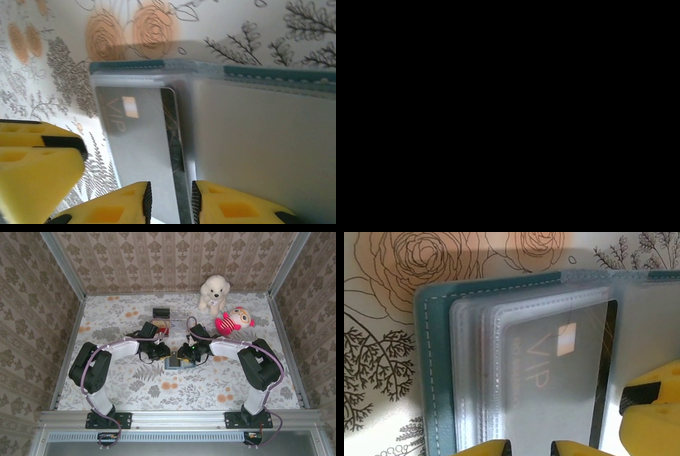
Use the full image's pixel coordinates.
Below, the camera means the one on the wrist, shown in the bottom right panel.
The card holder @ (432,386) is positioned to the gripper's left.
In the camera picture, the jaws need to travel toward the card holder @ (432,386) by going up.
